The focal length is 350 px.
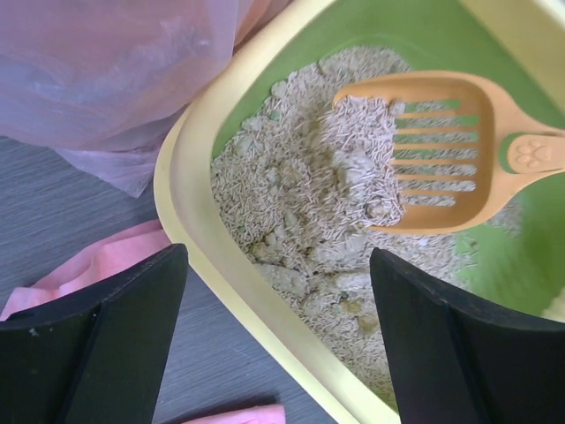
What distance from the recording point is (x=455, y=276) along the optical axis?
32.1 centimetres

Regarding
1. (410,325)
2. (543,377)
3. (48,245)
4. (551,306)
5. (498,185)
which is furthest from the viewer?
(48,245)

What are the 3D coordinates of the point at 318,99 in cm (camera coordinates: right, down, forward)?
(3.0, -9.9, 30.1)

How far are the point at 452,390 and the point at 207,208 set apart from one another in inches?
4.63

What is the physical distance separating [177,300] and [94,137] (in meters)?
0.11

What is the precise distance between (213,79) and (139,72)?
0.04 m

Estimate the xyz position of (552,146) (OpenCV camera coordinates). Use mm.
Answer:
(140, -35, 178)

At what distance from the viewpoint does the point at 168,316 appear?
124 millimetres

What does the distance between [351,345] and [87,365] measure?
10.38 inches

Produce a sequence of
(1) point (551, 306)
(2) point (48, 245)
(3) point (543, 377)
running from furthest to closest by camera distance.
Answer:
(2) point (48, 245) > (1) point (551, 306) > (3) point (543, 377)

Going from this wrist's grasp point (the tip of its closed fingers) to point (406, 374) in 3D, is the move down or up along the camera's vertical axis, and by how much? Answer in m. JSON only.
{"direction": "down", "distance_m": 0.033}

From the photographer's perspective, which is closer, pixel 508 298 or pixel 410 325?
pixel 410 325

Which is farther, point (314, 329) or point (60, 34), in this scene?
point (314, 329)

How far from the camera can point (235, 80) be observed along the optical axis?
6.63 inches

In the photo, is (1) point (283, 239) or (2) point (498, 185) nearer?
(2) point (498, 185)

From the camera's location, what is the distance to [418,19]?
0.27 m

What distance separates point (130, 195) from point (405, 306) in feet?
0.86

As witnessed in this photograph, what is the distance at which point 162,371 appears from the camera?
12.1 cm

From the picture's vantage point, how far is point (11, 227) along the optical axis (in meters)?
0.29

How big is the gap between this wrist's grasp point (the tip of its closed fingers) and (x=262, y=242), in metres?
0.13

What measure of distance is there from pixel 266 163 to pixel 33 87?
0.550 ft

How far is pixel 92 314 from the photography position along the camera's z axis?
0.07 meters

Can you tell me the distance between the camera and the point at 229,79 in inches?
6.60

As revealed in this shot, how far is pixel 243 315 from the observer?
226mm

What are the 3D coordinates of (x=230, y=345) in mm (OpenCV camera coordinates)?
(-46, 117, 306)

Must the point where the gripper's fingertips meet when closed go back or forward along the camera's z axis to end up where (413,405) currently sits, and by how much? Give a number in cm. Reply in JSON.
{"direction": "back", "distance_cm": 4.8}

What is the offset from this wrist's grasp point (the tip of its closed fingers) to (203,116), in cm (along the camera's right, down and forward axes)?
(-3.5, -6.2, 1.0)
